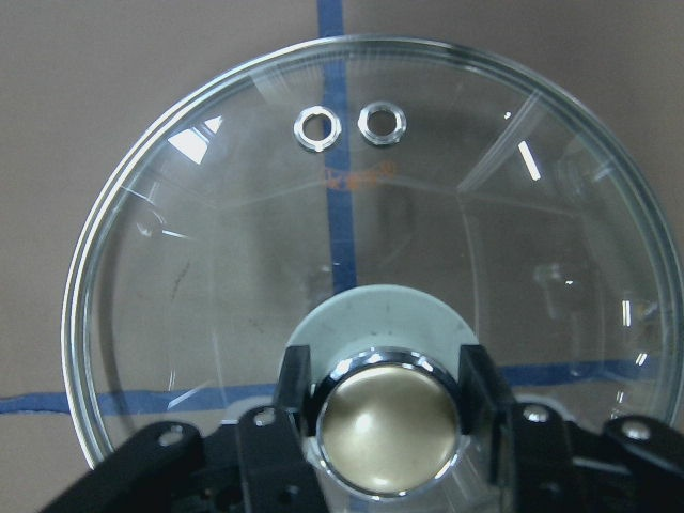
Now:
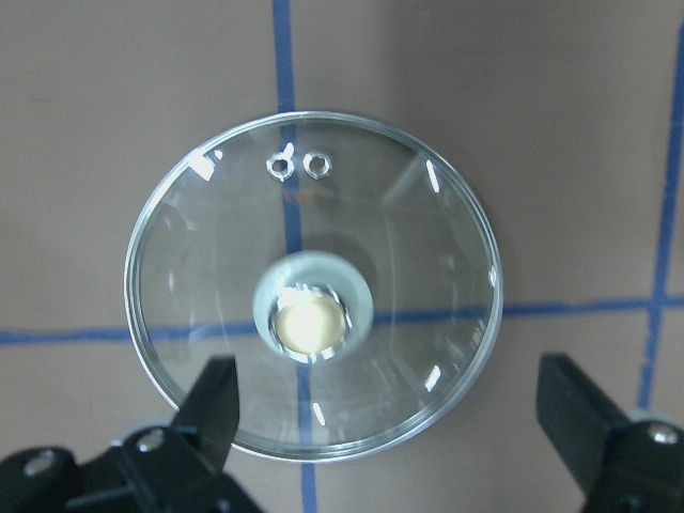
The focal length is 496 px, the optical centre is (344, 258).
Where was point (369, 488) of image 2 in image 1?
out of view
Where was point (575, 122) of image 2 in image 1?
out of view
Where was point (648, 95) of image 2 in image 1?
out of view
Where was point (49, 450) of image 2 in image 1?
on the gripper
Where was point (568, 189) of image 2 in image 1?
out of view
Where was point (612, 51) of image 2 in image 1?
out of view
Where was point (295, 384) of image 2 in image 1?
hidden
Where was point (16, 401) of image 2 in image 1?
out of view
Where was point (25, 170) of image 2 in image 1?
out of view
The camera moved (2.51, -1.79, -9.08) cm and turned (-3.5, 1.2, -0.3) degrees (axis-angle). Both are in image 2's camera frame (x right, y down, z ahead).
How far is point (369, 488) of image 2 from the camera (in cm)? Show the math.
In image 1: out of view, so can't triangulate
Estimated depth ≈ 32.4 cm
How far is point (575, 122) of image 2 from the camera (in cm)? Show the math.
In image 1: out of view, so can't triangulate
Estimated depth ≈ 29.4 cm
